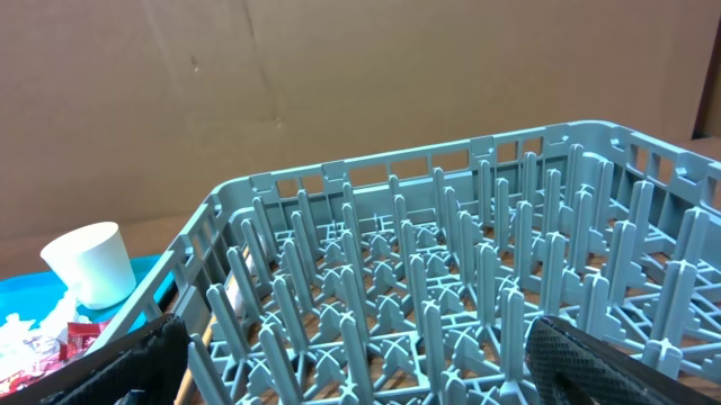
Please report the distance between the lens and pixel (629, 89). A rough figure will do. around 0.58 m
Depth-wise, pixel (701, 84) or pixel (321, 351): which comes first? pixel (321, 351)
From this vantage point, how far off is pixel (635, 276)? A rough figure will do. around 0.33 m
quick check: pixel (76, 281) or pixel (203, 71) closer to cam? pixel (76, 281)
Find the distance between pixel (354, 90) and the camera. A rough figure will do. around 0.57 m
what is distance between pixel (76, 281) and pixel (321, 351)
A rough figure will do. around 0.29 m
